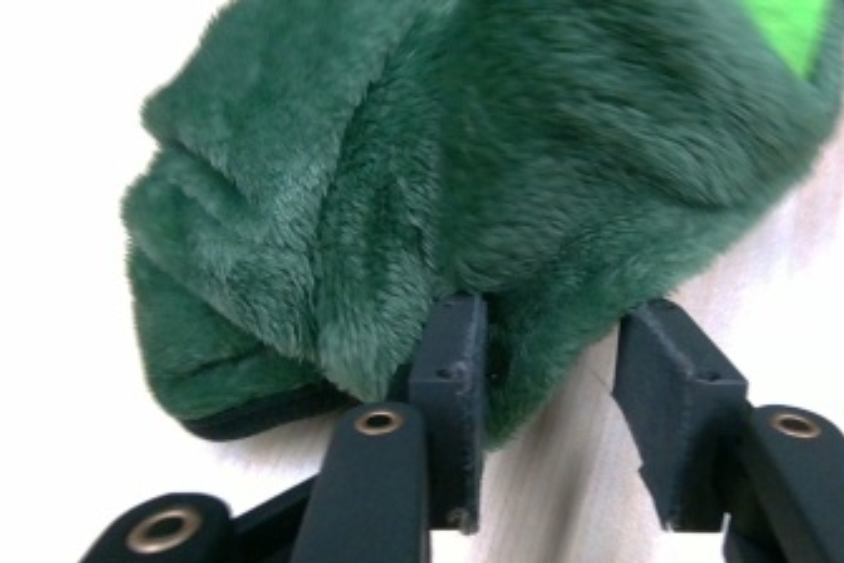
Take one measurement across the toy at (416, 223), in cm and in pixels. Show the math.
Physical size ≈ 11.7 cm
Opposite edges: (124, 223), (754, 223)
Apparent size = 754 - 124 = 630 px
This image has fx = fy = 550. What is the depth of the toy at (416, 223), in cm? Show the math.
Distance = focal length * physical size / apparent size = 550 * 11.7 / 630 = 10.2 cm
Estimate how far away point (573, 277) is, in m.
0.09
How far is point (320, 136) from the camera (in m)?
0.12
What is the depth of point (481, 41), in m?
0.11
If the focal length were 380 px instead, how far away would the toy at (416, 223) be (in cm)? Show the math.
Distance = focal length * physical size / apparent size = 380 * 11.7 / 630 = 7.1 cm
